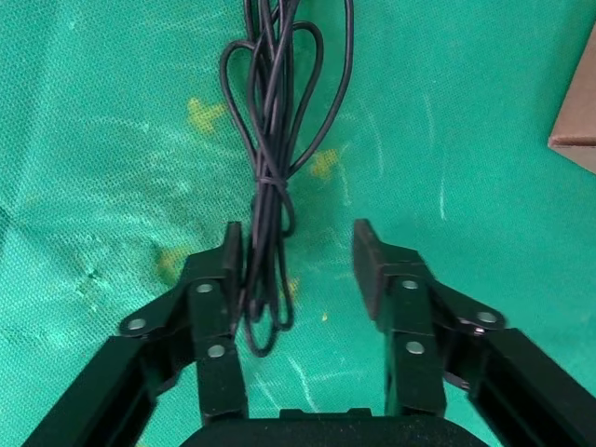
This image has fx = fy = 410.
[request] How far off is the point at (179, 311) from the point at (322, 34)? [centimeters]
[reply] They're about 12.3 cm apart.
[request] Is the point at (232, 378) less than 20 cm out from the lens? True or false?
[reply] true
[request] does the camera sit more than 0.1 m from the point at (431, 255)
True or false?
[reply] true
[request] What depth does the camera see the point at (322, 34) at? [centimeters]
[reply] Approximately 16.6 cm.
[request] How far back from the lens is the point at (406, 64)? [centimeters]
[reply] I'd estimate 18.6 cm.
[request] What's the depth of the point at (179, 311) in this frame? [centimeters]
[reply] Around 11.0 cm.
